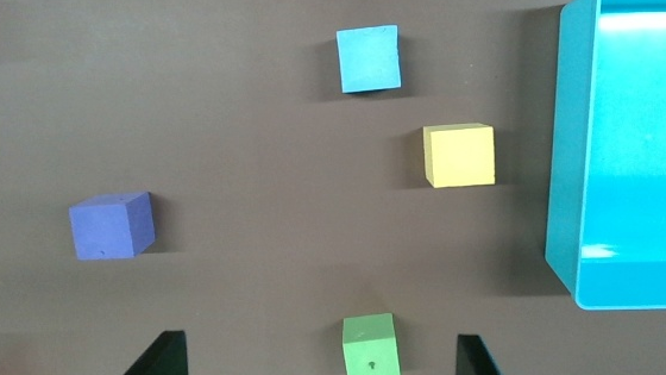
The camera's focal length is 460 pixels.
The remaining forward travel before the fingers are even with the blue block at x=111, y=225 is 0.325 m.
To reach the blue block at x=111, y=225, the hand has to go left.
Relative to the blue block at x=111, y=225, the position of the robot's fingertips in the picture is lower.
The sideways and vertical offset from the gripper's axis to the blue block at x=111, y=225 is 0.248 m to the left and 0.030 m down.
